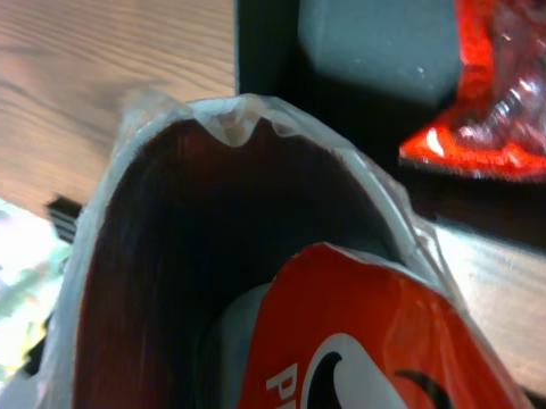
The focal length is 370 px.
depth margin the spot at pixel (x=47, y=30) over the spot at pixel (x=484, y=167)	17.1 cm.
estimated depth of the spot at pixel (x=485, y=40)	16.7 cm.
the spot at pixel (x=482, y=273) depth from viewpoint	27.2 cm.
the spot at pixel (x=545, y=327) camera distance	27.1 cm.
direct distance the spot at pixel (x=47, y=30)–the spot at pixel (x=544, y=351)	51.7 cm.
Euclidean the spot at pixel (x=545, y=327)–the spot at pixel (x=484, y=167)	17.7 cm.
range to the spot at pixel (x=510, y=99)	16.2 cm.
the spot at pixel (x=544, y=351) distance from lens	28.2 cm.
